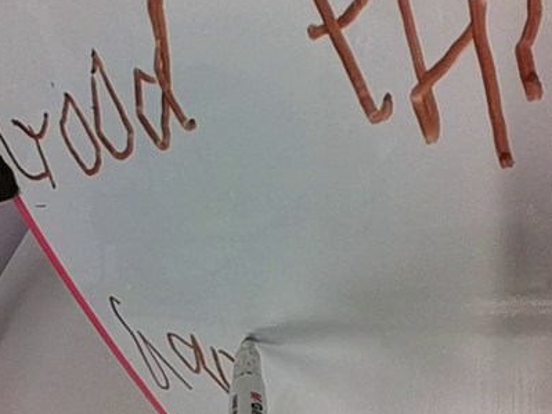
The depth of the spot at (549, 338) is 10.4 centimeters.
The depth of the white marker at (245, 407) is 10.9 centimeters.
The depth of the spot at (65, 110) is 13.9 centimeters.
The depth of the spot at (194, 234) is 14.4 centimeters.
The depth of the spot at (403, 369) is 13.5 centimeters.
The depth of the spot at (96, 254) is 18.0 centimeters.
Out of the spot at (56, 60) and the spot at (177, 240), closest to the camera is the spot at (56, 60).
